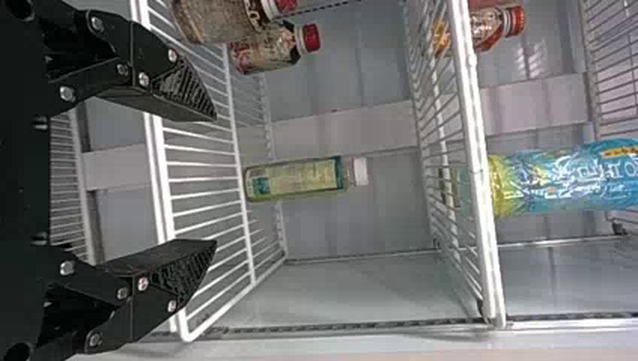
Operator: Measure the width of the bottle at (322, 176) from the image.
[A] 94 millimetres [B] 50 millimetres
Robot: [B]
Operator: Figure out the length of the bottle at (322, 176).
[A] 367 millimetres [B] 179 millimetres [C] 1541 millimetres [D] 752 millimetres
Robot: [B]
